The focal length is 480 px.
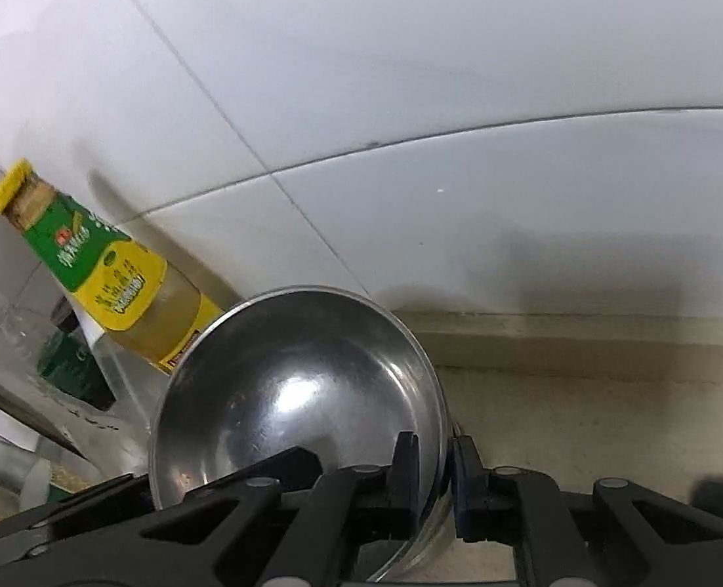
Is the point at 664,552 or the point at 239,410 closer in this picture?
the point at 664,552

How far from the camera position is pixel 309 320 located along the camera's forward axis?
17.9cm

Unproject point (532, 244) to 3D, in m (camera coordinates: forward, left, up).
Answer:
(0.235, -0.084, 0.025)

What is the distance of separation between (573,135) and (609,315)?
11.1 cm

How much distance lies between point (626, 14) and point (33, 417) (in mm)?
479

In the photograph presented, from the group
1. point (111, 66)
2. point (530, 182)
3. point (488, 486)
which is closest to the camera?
point (488, 486)

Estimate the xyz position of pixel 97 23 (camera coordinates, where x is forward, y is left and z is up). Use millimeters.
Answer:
(209, 147, 147)

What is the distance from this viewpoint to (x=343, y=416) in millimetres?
181

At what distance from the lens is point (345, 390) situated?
0.597 ft

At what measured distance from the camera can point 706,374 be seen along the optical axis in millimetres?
217

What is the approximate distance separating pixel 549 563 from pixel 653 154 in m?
0.170

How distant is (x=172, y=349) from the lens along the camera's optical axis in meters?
0.333

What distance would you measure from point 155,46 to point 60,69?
9.4 centimetres

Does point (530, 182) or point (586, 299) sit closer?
point (530, 182)

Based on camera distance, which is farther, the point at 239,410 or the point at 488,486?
the point at 239,410

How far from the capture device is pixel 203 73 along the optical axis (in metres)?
0.219

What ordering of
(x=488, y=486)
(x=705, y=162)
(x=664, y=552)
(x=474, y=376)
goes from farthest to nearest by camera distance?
(x=474, y=376) → (x=705, y=162) → (x=488, y=486) → (x=664, y=552)

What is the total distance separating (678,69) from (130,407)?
431 millimetres

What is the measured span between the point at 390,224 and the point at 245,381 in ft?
0.393

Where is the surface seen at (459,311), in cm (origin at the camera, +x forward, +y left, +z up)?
(30.0, -6.0, -1.1)

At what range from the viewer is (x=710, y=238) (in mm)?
183

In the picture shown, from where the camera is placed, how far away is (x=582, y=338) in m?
0.244

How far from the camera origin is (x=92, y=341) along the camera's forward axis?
0.390 metres
